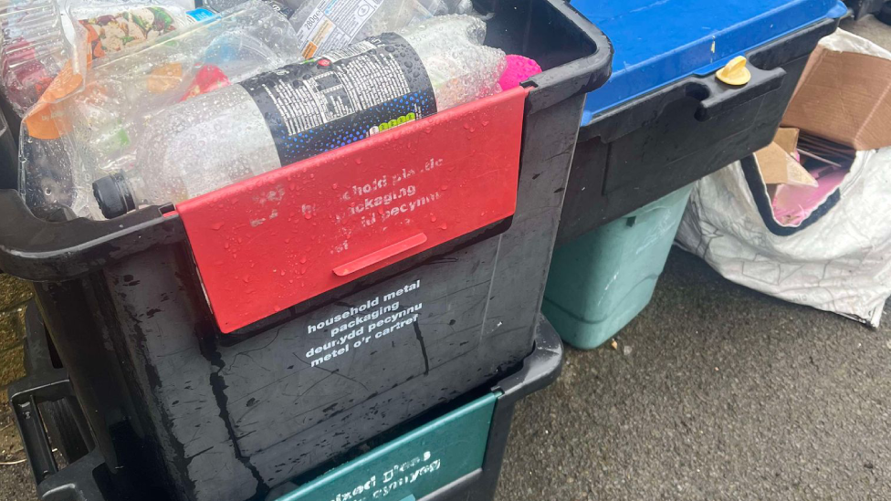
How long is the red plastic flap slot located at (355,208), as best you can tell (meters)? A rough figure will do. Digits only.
0.26

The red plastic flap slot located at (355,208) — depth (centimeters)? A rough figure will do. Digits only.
69

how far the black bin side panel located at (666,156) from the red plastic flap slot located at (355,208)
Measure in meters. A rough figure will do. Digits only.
0.51

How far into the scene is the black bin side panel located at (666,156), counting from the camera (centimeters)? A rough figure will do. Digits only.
109

